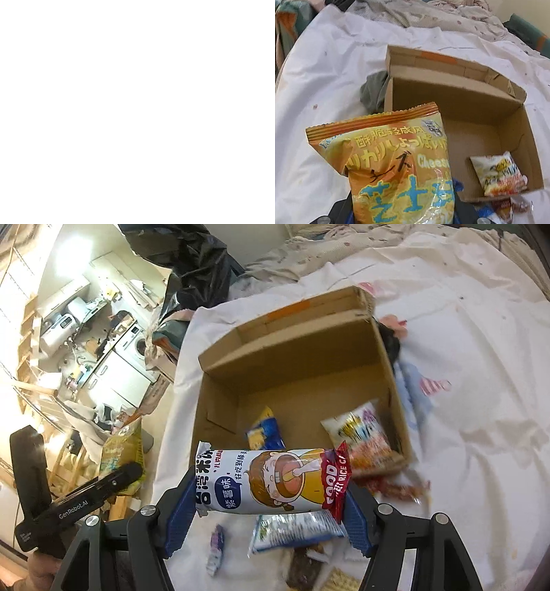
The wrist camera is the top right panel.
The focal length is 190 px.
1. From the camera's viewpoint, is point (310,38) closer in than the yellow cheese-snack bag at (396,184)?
no
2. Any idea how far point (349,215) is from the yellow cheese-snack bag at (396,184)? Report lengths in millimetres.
Estimated: 28 millimetres.
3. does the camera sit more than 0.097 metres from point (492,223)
no
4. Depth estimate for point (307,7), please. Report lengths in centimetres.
Maybe 40.5 centimetres.
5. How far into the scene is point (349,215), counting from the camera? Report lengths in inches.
Roughly 2.9 inches from the viewpoint.
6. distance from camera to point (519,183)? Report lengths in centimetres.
Approximately 28.9 centimetres.
